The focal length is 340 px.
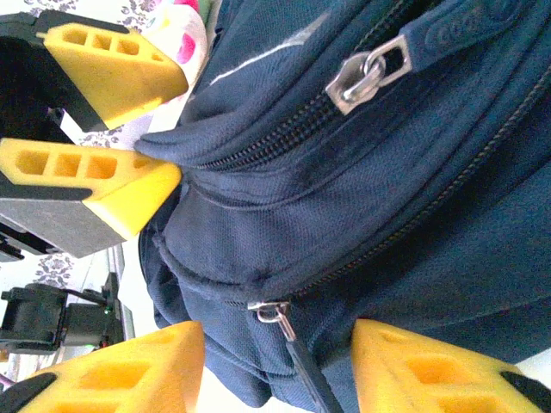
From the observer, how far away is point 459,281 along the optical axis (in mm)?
81

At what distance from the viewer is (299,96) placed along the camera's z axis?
0.082 metres

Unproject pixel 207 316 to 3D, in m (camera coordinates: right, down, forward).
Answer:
(-0.024, 0.038, 0.120)

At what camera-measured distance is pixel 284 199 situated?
90 mm

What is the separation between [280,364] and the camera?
9.8 cm

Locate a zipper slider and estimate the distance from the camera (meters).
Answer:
[269,311], 0.093 meters

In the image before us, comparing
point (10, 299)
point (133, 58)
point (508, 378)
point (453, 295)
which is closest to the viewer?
point (508, 378)

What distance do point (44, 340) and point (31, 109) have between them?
15.56 inches

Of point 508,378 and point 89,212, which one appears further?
point 89,212

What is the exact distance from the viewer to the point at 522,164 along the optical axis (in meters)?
0.076

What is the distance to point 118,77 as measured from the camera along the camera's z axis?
0.167m

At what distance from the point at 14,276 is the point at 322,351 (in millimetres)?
845

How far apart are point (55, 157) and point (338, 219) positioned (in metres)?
0.109

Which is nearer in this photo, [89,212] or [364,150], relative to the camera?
[364,150]

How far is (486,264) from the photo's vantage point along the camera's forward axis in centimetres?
7.9

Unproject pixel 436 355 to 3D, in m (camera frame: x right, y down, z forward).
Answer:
(0.034, 0.031, 0.071)

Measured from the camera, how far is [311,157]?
3.33 inches

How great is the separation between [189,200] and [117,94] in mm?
87
